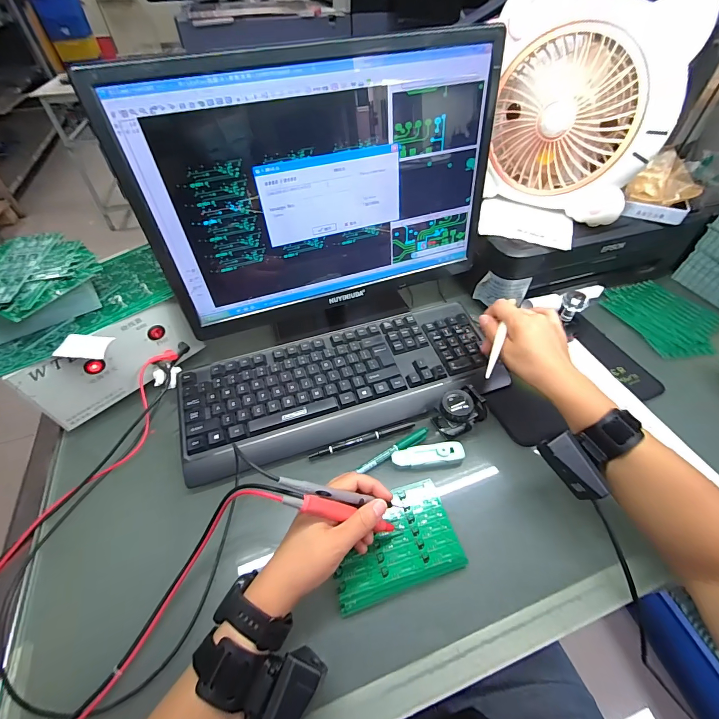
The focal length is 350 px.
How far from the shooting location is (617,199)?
0.516 meters

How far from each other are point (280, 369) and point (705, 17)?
0.641 metres

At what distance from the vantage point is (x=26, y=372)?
391 mm

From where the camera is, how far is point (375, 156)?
1.408 feet

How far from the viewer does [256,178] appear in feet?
1.312

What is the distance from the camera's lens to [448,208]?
509 mm

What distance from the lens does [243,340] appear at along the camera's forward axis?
597 mm

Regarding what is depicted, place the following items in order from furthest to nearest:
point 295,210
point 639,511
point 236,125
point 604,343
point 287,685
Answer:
point 236,125 > point 604,343 > point 295,210 > point 639,511 > point 287,685

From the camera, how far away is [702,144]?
149.8cm

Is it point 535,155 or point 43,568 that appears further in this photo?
point 535,155

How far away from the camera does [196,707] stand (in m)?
0.253

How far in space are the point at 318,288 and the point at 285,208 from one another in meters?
0.119

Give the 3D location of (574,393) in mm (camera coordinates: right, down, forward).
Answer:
(226, 35, 370)

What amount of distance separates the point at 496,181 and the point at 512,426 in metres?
0.420

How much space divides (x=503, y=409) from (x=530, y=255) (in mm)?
236

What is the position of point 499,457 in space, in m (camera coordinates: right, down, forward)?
(0.174, 0.121, 0.435)

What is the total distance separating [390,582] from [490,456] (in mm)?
190

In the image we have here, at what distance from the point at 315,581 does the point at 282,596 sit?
0.029m

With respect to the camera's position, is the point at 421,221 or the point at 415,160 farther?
the point at 421,221

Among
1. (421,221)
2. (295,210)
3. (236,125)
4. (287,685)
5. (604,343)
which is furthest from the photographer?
(236,125)

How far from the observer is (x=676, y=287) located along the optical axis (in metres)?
0.668

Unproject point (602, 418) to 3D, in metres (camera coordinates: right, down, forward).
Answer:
(0.246, 0.060, 0.356)

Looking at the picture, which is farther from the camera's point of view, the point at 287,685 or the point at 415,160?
the point at 415,160
